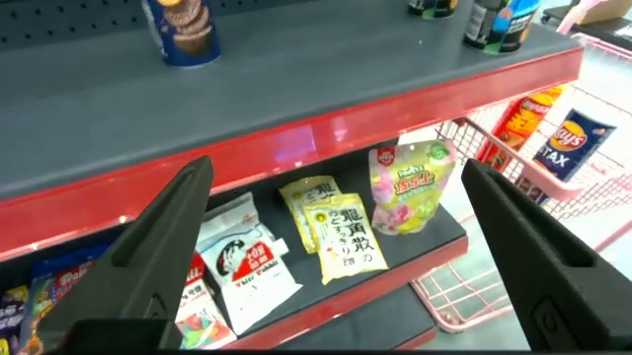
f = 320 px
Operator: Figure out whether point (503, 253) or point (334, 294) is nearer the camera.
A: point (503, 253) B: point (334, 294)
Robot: A
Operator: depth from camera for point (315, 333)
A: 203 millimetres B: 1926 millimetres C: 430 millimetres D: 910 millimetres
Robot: D
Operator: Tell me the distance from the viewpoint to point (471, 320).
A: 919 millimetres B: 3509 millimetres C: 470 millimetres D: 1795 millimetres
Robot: A
